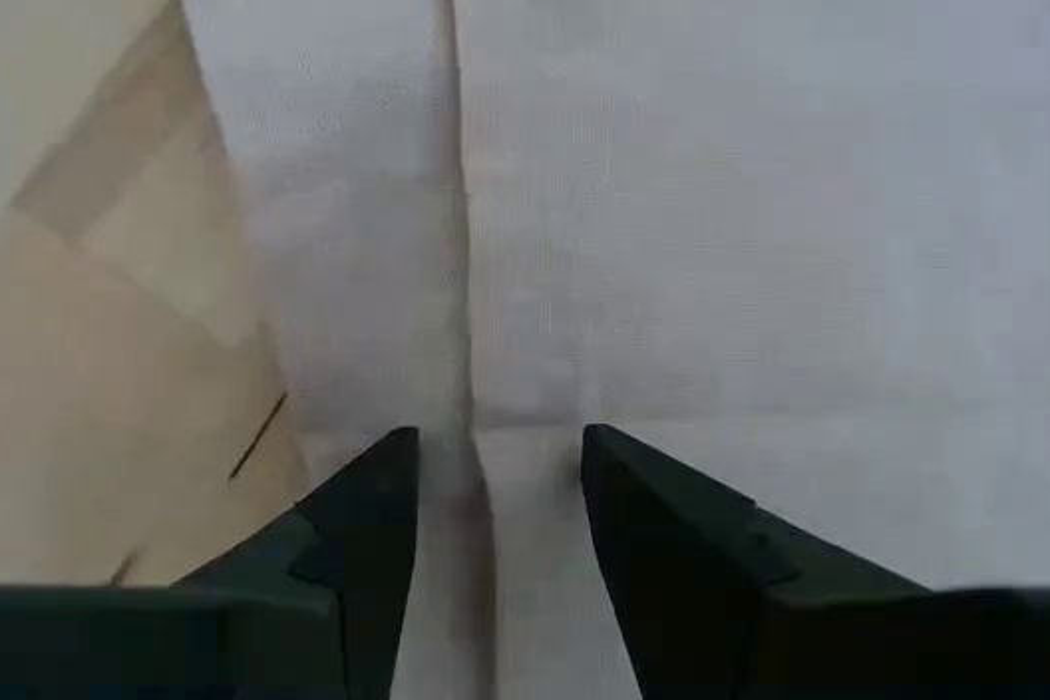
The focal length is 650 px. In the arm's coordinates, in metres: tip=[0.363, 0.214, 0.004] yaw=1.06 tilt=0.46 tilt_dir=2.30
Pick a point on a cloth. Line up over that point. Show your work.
Cloth: at (760, 281)
Where the gripper would land: (500, 459)
Error right in the image ≈ 0.050 m
Error up in the image ≈ 0.032 m
Image right, in the arm's axes = (cos(yaw), sin(yaw)) = (cos(1.06), sin(1.06)) = (0.489, 0.872)
Image up, in the arm's axes = (-sin(yaw), cos(yaw)) = (-0.872, 0.489)
Move = error right · image right + error up · image up = 0.050 · (0.489, 0.872) + 0.032 · (-0.872, 0.489) = (-0.003, 0.059) m
Goal = tip + move = (0.363, 0.214) + (-0.003, 0.059) = (0.360, 0.273) m
Length of the move = √((-0.003)² + 0.059²) = 0.059 m
Lined up to begin with (within 0.02 m)? 0.059 ≥ 0.02, so no
